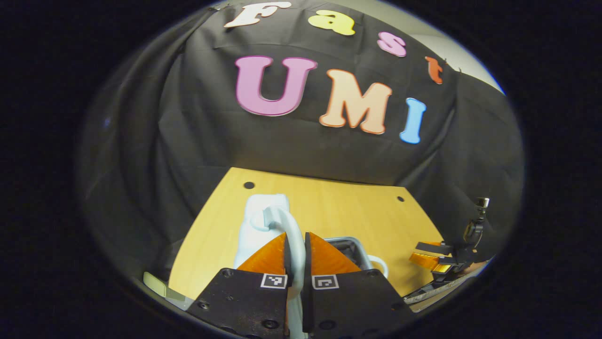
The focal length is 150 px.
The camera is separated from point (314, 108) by 0.555 m.
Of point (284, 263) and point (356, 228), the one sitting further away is point (356, 228).
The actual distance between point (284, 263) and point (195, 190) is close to 0.880 m.
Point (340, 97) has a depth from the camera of 0.528 m.
